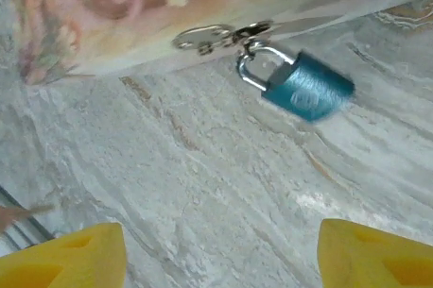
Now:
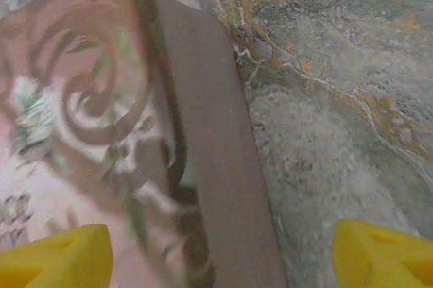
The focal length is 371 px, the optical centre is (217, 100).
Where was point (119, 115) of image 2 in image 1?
moved
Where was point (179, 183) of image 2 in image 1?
moved
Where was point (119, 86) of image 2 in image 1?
moved
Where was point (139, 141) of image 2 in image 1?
moved
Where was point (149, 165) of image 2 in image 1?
moved
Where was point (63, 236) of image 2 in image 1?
on the gripper
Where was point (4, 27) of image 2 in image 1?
out of view
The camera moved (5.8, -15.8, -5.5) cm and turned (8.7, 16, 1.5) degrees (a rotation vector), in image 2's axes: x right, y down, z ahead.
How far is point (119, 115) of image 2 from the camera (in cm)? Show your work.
Match in image 1: it moved, so can't triangulate
Depth by eye: about 12.2 cm
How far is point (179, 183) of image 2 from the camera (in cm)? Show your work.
Match in image 1: it moved, so can't triangulate
Depth by eye: about 11.6 cm
